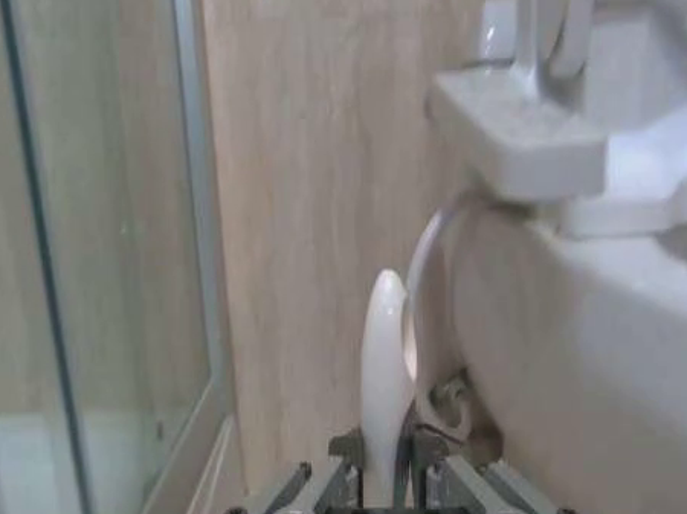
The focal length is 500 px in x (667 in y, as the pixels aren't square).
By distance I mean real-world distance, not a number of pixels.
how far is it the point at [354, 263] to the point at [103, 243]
13.5 in
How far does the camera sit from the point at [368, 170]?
28.6 in
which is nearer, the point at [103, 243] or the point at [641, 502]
the point at [641, 502]
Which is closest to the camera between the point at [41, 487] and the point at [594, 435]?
the point at [594, 435]
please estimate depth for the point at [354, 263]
29.4 in
